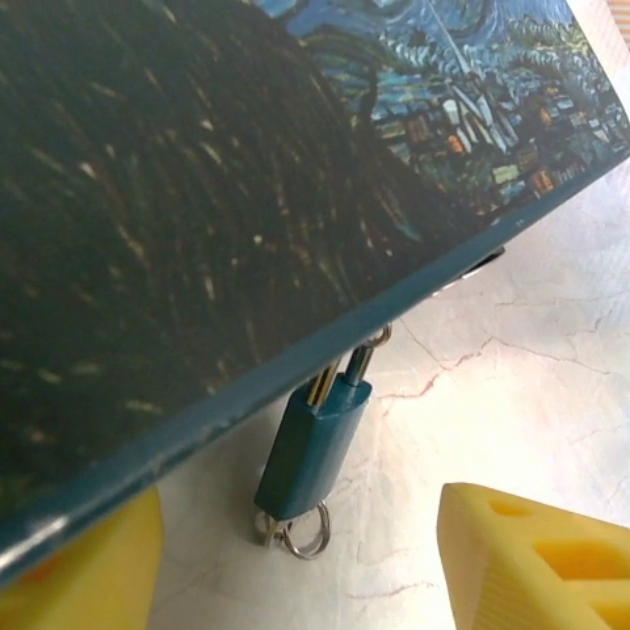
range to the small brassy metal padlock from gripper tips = 2cm.
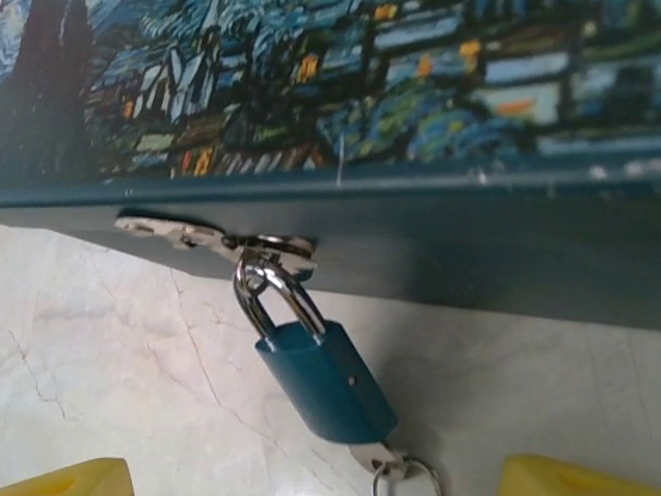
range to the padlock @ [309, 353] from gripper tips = 2cm.
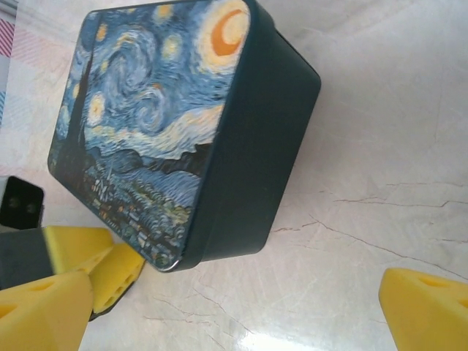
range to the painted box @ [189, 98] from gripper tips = 8cm.
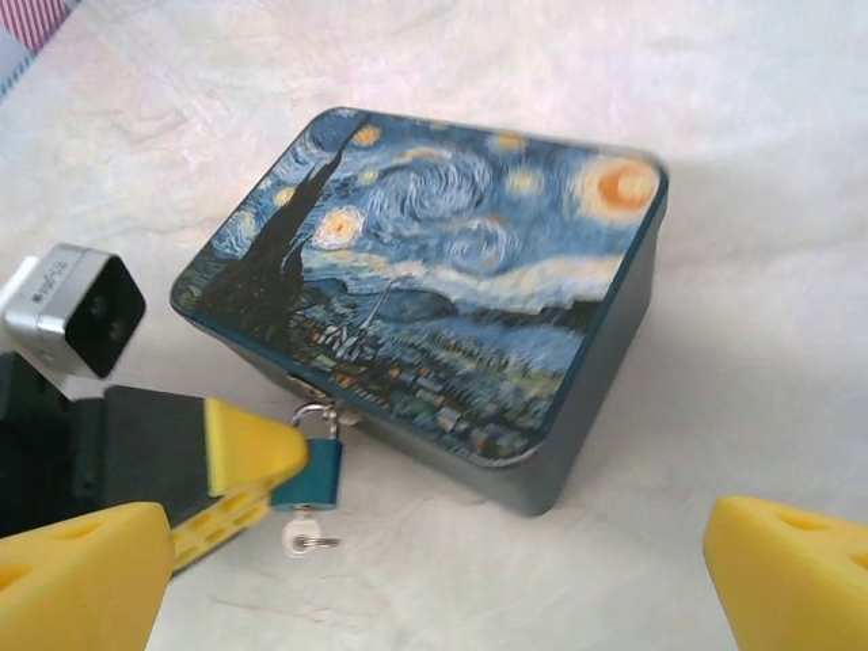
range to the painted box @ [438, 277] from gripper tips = 12cm.
